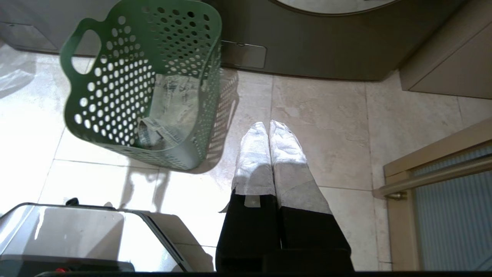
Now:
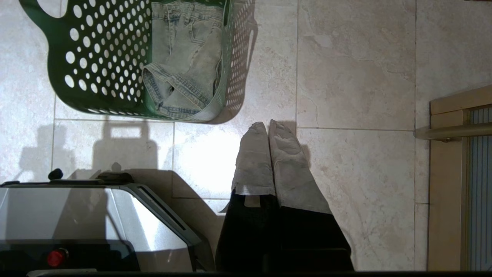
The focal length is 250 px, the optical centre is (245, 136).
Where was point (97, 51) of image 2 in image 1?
[105, 102]
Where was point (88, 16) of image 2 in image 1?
[105, 76]
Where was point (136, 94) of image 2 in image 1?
[130, 141]
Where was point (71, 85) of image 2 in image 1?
[78, 122]
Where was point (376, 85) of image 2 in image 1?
[336, 149]
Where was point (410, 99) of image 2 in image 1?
[367, 163]
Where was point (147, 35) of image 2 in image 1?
[148, 97]
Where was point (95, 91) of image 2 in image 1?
[96, 131]
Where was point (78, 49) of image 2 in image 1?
[91, 97]
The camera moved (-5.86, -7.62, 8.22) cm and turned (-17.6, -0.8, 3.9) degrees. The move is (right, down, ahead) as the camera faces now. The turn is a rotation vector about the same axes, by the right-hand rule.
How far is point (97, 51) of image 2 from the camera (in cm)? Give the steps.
In image 1: (105, 102)
Lens distortion: small
Corrected for the turn = (105, 102) rotated by (17.6, 0.8, -3.9) degrees = (92, 29)
Parallax in y = 29 - 51 = -22 px
Pixels from centre = 29 - 136 = -107 px
Depth = (focal length · move down - pixels from centre · move ahead) / parallax = (250 · (-7.62) - (-107) · 8.22) / (-22) = (-1905 - (-879.54)) / (-22) = -1025.46 / (-22) = 46.6 cm
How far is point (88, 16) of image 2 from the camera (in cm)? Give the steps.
In image 1: (105, 76)
Lens distortion: small
Corrected for the turn = (105, 76) rotated by (17.6, 0.8, -3.9) degrees = (85, -2)
Parallax in y = -2 - 16 = -18 px
Pixels from centre = -2 - 136 = -138 px
Depth = (focal length · move down - pixels from centre · move ahead) / parallax = (250 · (-7.62) - (-138) · 8.22) / (-18) = (-1905 - (-1134.36)) / (-18) = -770.64 / (-18) = 42.8 cm
